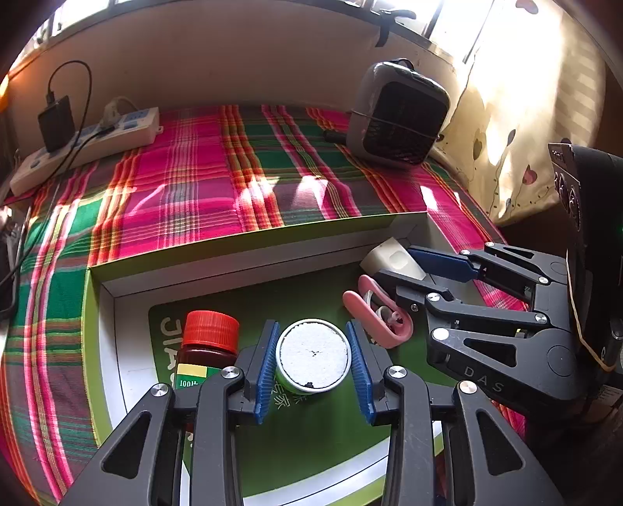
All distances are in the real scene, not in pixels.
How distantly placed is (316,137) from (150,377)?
12.50 inches

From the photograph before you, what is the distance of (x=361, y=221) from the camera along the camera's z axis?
0.16 m

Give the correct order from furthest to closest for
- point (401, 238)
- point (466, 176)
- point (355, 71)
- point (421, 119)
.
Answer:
point (466, 176) → point (355, 71) → point (421, 119) → point (401, 238)

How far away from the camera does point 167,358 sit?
0.352ft

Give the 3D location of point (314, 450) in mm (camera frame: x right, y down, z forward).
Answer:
(2, 99, 99)

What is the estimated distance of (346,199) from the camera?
220mm

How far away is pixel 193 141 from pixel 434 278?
28.8cm

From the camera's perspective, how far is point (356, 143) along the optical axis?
0.845ft

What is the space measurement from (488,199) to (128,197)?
59.7cm

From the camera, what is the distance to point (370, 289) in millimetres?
149

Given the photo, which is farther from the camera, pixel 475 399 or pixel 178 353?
pixel 178 353

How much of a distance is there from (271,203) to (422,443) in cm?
18.6

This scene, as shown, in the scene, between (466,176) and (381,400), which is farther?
(466,176)

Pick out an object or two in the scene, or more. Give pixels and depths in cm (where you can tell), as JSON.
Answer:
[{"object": "shallow green-floored box", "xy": [241, 241], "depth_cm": 12.7}, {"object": "red-capped brown bottle", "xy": [208, 343], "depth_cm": 9.3}, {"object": "white lid", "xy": [314, 352], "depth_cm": 9.9}, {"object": "curtain", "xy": [518, 117]}]

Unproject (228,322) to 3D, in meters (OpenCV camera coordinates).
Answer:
(-0.038, 0.027, 0.104)

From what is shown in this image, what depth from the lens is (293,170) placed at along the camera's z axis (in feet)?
0.76

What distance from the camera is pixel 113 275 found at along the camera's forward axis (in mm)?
99

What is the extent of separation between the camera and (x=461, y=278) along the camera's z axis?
0.14 metres
